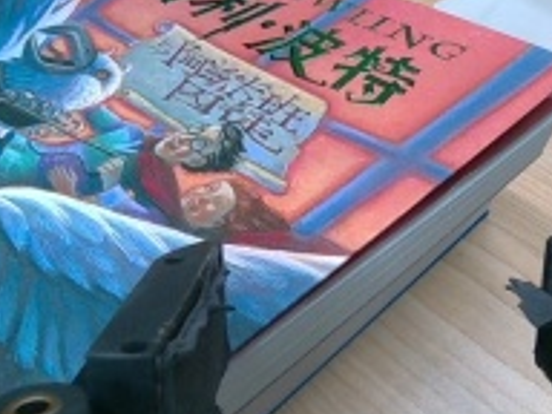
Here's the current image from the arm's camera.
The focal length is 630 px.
How far from the camera would you say the colourful illustrated book at [56, 139] is?
0.162 metres
Is the surface at [150, 303] nearer to the point the photo was taken from than the surface at [79, 323]?
yes
is the surface at [378, 260] further away than 0.07 metres from cam
yes
How far away from the viewer does the surface at [498, 27] sit?
0.298 metres
What's the distance from my viewpoint to the surface at [415, 47]?
0.177 metres
What is the direct line distance between the colourful illustrated book at [56, 139] and the surface at [150, 303]?
0.093 metres
Need depth of the surface at [340, 150] from the camera.
0.150 metres
Is the surface at [145, 196] nearer than 0.07 metres to the camera or not?
no
